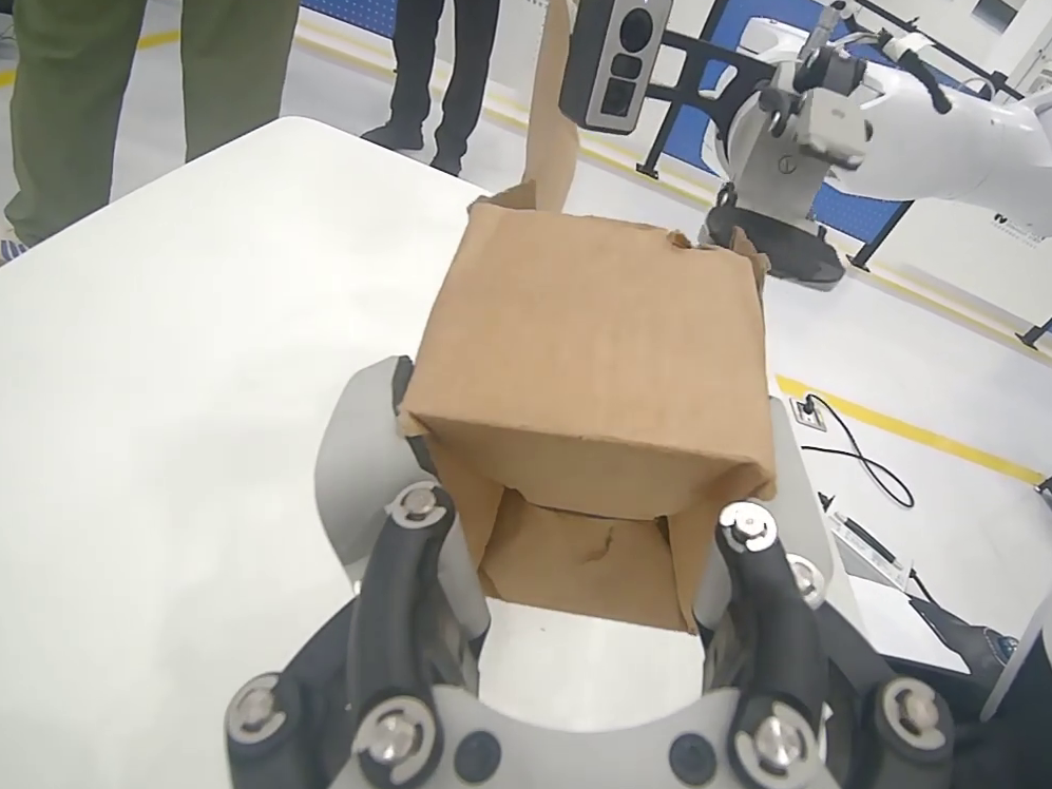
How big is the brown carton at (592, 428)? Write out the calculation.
Real span ~ 10.7 cm
Edge pixels: (545, 607), (646, 225)
Span in the image = sqrt((646 - 545)**2 + (607 - 225)**2) = 395 px
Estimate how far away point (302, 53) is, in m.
2.412
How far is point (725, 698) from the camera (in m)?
0.065
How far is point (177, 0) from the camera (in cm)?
236.7
